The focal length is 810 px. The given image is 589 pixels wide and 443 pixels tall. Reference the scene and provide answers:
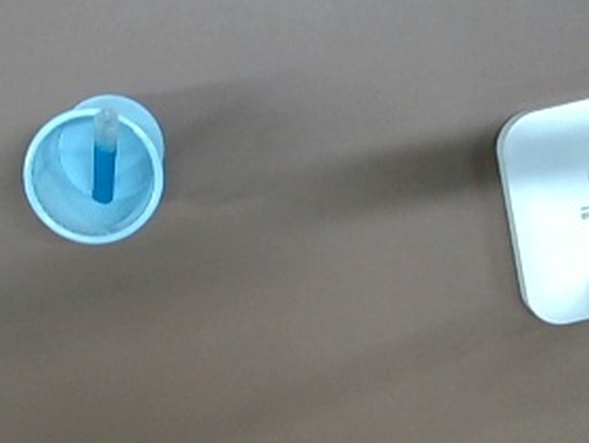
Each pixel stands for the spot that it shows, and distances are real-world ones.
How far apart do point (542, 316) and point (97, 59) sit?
1.287ft

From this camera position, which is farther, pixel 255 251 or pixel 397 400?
pixel 397 400

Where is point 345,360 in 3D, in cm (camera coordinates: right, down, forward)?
(3.9, 11.1, 66.1)

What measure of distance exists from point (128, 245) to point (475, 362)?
0.292 meters

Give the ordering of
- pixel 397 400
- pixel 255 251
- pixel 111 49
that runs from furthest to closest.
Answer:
pixel 397 400, pixel 255 251, pixel 111 49

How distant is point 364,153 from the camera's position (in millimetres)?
621

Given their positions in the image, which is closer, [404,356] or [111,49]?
[111,49]

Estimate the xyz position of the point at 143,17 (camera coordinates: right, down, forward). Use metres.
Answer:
(-0.111, -0.150, 0.581)

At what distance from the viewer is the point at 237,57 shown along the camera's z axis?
1.950ft

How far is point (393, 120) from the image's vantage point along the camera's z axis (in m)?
0.617

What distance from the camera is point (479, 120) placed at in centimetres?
62.3

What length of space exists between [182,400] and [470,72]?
0.341 m

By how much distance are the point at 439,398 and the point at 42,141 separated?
0.378 metres

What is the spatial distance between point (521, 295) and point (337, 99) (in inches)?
8.45

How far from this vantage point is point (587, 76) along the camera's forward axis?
2.041ft

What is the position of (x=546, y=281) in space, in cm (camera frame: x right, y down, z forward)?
(19.0, 4.5, 64.1)

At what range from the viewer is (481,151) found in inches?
24.77

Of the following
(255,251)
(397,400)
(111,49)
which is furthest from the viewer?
(397,400)

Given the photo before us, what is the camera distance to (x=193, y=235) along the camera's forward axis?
624mm

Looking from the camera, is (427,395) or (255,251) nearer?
(255,251)

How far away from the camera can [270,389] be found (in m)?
0.662

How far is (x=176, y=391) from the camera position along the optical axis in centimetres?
65.5

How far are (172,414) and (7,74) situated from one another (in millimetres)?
301
